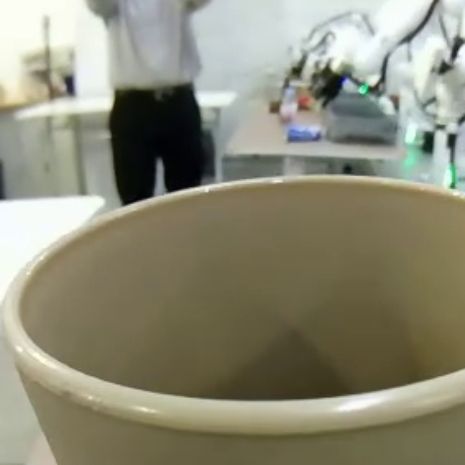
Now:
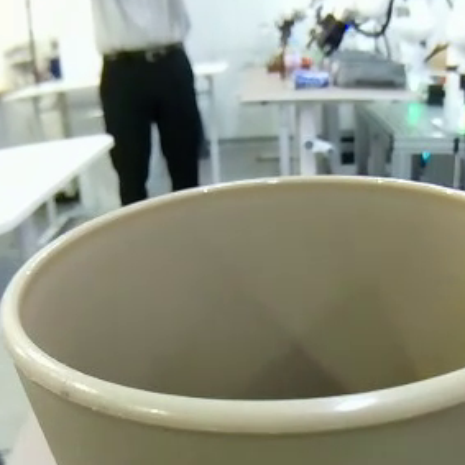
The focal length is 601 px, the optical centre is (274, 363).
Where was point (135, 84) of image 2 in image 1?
[143, 121]
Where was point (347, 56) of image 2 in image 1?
[342, 108]
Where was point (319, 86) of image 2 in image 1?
[311, 140]
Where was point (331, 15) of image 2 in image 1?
[328, 68]
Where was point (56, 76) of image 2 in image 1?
[70, 93]
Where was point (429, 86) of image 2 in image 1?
[424, 134]
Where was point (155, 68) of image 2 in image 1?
[163, 107]
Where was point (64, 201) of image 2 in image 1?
hidden
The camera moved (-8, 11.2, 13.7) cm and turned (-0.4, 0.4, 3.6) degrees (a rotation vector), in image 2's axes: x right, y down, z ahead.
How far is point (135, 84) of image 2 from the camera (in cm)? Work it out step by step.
Match in image 1: (143, 121)
Lens distortion: too large to triangulate
Depth ≈ 193.4 cm
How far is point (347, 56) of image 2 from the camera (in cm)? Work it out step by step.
Match in image 1: (342, 108)
Lens distortion: too large to triangulate
Depth ≈ 184.8 cm
